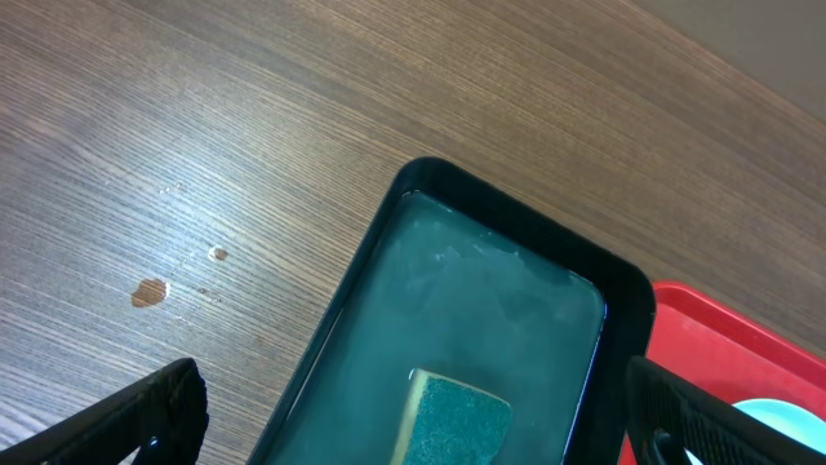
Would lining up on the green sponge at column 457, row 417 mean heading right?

yep

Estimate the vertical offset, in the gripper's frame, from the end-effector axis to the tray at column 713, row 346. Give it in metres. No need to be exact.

0.14 metres down

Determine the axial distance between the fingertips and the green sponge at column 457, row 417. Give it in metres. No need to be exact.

0.09 metres

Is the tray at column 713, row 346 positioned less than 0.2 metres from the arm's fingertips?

nope

